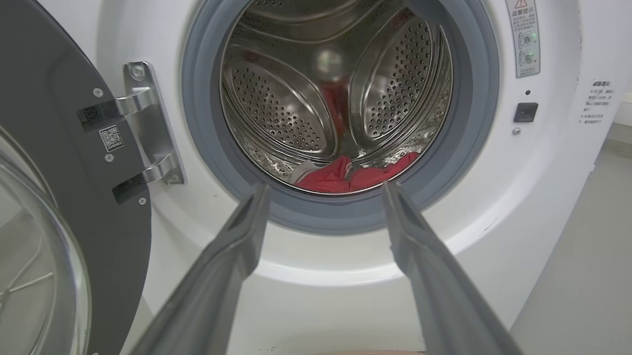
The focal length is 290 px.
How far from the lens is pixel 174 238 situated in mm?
392

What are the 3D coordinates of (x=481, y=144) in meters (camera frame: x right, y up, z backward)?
(0.200, 0.040, -0.335)

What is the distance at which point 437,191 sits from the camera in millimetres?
367

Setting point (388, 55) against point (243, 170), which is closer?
point (243, 170)

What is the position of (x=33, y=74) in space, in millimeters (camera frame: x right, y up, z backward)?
(-204, 75, -208)

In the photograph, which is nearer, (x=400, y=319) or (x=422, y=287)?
(x=422, y=287)

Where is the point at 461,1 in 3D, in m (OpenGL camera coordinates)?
(0.137, 0.167, -0.257)

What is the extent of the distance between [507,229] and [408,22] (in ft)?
1.611

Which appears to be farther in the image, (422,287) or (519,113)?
(519,113)

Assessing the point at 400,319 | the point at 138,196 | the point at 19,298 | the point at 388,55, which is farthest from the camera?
the point at 388,55

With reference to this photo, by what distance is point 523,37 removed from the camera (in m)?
0.274

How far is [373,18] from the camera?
2.015 feet

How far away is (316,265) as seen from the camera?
44.1 centimetres

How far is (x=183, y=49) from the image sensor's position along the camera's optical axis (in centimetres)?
29.1

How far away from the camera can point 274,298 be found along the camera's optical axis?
0.454 meters

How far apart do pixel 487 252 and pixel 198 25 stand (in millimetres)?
458

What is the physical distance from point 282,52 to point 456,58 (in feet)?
1.359

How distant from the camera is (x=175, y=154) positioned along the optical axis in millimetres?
346

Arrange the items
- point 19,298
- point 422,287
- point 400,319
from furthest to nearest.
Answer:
point 400,319
point 19,298
point 422,287

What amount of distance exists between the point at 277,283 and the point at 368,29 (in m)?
0.553

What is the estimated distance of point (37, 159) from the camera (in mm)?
219

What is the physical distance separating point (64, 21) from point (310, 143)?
556 millimetres

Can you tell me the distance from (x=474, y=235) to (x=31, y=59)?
49.0cm
